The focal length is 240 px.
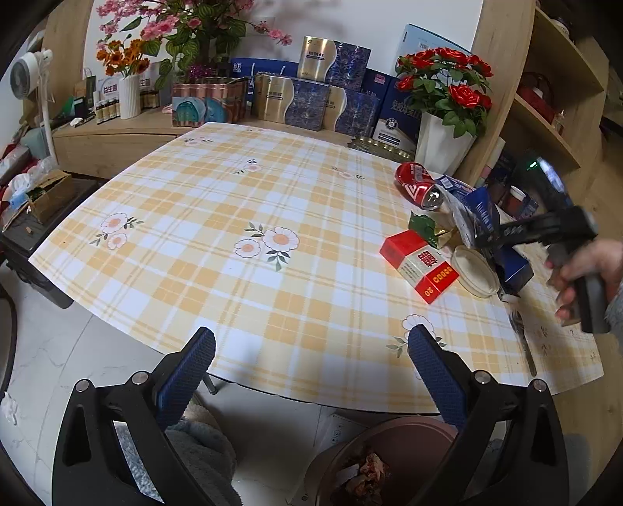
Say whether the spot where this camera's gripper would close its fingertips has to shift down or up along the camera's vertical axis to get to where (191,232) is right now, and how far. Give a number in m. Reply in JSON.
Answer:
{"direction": "up", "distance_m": 0.063}

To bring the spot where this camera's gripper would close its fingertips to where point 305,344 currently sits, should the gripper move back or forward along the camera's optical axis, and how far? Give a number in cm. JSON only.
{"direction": "forward", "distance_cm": 4.8}

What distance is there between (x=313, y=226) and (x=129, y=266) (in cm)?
21.1

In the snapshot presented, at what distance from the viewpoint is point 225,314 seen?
0.181 metres

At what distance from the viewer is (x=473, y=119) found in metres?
0.424

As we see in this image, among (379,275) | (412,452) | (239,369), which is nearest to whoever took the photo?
(239,369)

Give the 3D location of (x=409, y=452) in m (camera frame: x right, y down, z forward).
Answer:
(0.197, 0.381, 0.326)

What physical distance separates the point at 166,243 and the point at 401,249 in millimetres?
252

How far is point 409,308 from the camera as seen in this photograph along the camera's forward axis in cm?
22.5

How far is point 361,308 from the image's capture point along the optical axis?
0.214 metres

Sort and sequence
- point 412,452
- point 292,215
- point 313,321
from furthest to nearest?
point 412,452
point 292,215
point 313,321

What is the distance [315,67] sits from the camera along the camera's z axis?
0.576 meters

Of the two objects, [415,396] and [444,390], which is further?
[415,396]

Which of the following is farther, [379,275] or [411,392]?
[379,275]

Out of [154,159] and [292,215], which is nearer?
[292,215]

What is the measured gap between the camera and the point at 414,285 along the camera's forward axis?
244 mm

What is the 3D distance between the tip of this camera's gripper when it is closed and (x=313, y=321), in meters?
0.067

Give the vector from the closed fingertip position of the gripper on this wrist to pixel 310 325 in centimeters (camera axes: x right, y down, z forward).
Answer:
(0.1, 2.0, 6.1)

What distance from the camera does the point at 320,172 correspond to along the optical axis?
0.396m

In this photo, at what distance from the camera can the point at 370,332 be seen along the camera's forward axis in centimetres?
19.7

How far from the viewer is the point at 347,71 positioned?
0.572 m

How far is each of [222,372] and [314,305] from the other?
0.096m

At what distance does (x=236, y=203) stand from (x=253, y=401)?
1.687 ft

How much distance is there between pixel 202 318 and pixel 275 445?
1.686 feet

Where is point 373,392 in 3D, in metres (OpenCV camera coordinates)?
(0.049, 0.103, 0.158)

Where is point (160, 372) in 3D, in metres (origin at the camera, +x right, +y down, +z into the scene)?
(-0.054, 0.041, 0.067)

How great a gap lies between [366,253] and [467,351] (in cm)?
16.0
